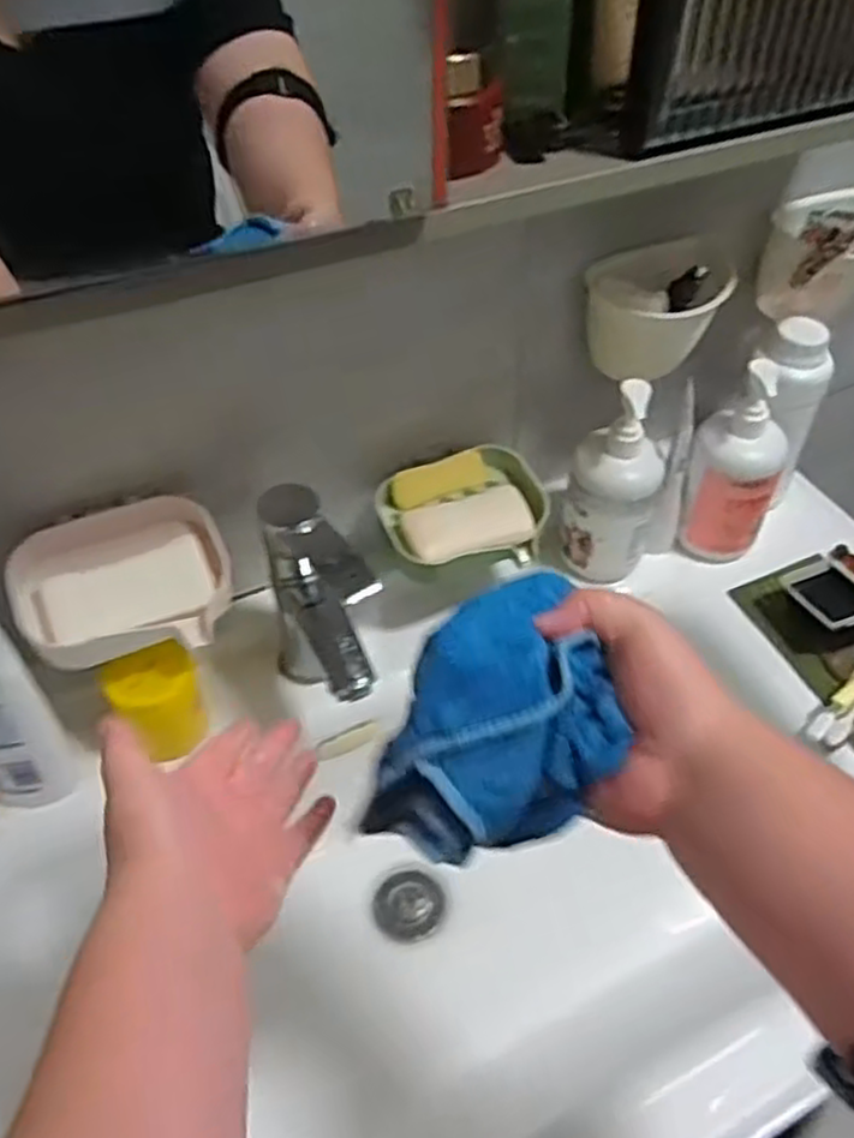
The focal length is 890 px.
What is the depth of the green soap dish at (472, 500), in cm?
70.9
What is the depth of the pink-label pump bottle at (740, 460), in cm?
74.0
